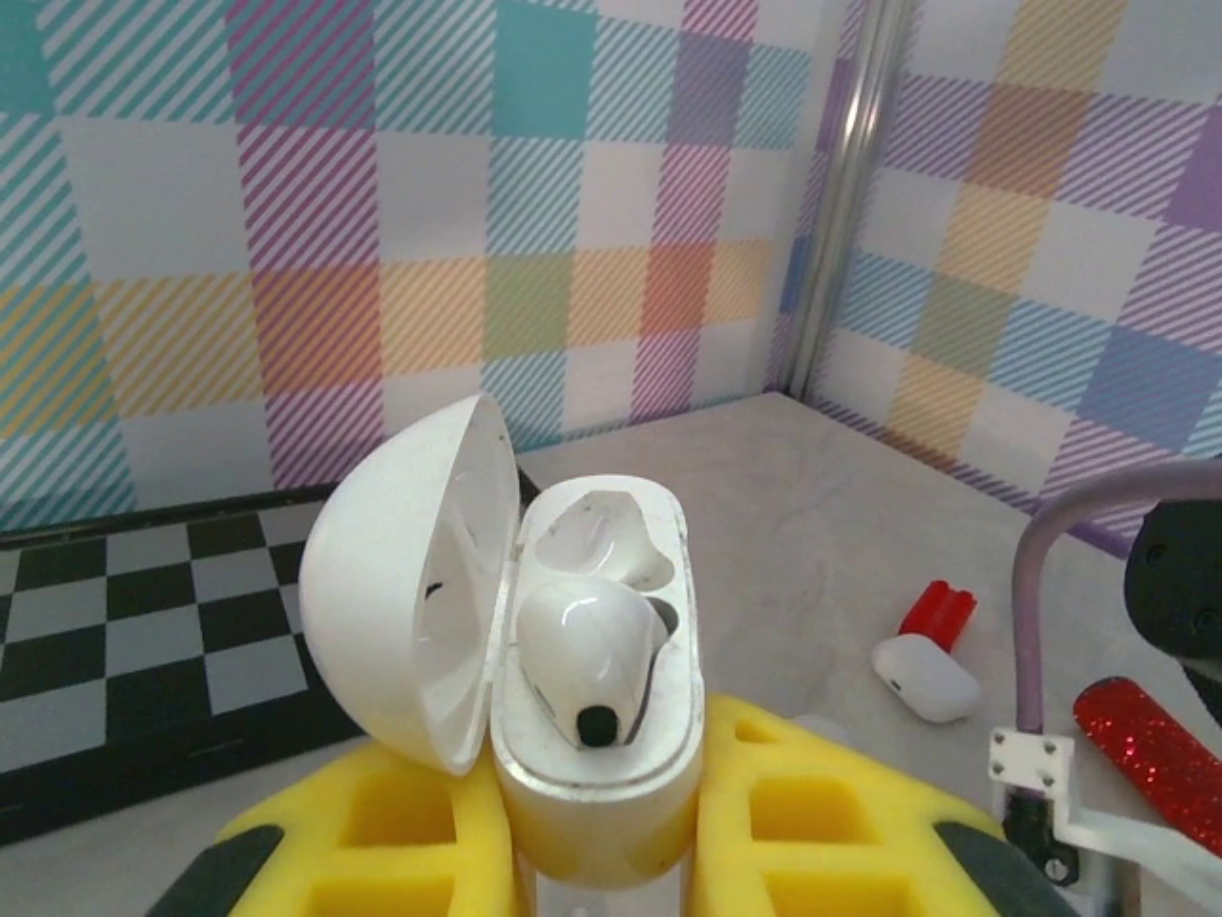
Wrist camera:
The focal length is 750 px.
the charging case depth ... 6.4cm
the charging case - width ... 4.2cm
